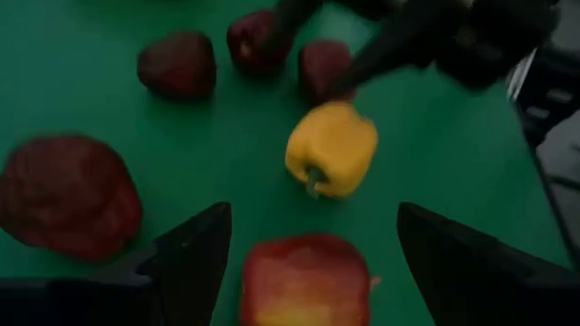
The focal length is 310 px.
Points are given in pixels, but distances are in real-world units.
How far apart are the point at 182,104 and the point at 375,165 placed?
0.219m

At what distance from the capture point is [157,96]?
32.7 cm

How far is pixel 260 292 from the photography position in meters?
0.189

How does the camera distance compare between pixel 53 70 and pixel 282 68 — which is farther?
pixel 282 68

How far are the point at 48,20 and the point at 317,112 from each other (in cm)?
33.4

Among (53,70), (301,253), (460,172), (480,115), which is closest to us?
(301,253)

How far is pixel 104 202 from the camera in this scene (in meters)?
0.200

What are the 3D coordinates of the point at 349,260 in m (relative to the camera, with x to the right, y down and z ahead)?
(0.039, 0.063, 0.199)

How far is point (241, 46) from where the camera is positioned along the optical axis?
34.2 cm

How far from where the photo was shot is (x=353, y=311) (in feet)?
0.613

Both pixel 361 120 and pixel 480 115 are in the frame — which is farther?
pixel 480 115

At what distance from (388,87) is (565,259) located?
282mm

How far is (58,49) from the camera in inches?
13.10

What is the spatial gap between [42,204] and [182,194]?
103mm

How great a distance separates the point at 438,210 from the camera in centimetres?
32.7

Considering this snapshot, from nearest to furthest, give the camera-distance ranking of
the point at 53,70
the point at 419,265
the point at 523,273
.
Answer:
the point at 523,273 < the point at 419,265 < the point at 53,70

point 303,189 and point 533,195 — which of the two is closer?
point 303,189

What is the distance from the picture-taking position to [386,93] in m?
0.420

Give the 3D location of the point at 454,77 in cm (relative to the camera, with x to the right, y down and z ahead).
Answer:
(10.9, -5.7, 20.4)

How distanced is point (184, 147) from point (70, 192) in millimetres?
121

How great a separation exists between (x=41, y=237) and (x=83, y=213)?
3.0cm

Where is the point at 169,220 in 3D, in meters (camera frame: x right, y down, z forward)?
(-0.100, 0.048, 0.256)

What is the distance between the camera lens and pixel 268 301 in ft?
0.612
